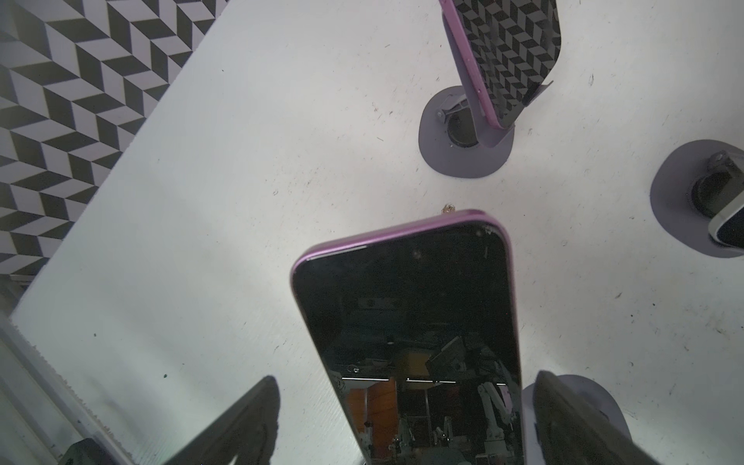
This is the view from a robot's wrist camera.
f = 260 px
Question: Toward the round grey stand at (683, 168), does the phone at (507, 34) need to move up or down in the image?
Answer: Down.

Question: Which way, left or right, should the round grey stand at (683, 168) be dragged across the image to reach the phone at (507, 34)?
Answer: Left.

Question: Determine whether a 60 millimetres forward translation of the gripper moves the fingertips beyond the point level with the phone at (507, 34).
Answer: No.

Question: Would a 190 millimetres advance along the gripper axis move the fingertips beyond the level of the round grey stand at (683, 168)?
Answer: Yes.

